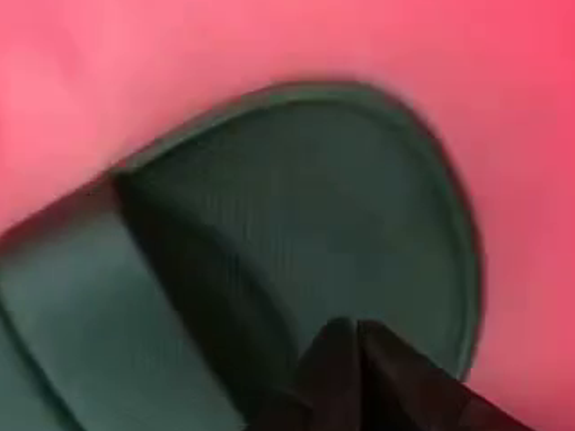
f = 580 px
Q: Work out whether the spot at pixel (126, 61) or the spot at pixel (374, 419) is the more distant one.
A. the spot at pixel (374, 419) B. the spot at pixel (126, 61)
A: B. the spot at pixel (126, 61)
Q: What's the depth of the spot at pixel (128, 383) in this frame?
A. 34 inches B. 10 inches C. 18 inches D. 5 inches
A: D. 5 inches
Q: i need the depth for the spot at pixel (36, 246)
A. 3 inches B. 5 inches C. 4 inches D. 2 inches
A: B. 5 inches
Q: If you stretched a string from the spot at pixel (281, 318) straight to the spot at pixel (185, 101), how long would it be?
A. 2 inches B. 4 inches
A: A. 2 inches
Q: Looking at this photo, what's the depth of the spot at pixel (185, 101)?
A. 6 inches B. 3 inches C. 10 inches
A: A. 6 inches
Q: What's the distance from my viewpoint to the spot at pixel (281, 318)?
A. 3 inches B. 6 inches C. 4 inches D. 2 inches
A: B. 6 inches
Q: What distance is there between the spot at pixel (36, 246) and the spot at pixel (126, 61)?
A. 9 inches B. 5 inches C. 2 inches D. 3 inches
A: C. 2 inches
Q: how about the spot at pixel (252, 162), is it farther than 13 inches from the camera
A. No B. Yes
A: A. No
